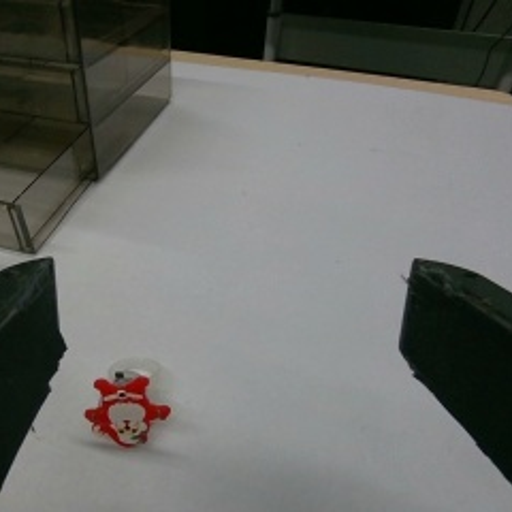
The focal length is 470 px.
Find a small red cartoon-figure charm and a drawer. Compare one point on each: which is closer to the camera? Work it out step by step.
Small red cartoon-figure charm: at (122, 419), depth ≈ 15.2 cm
Drawer: at (35, 90), depth ≈ 25.6 cm
Depths: 15.2 < 25.6
Closer: small red cartoon-figure charm
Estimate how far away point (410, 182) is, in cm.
28.8
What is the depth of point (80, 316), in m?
0.203
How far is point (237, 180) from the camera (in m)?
0.288
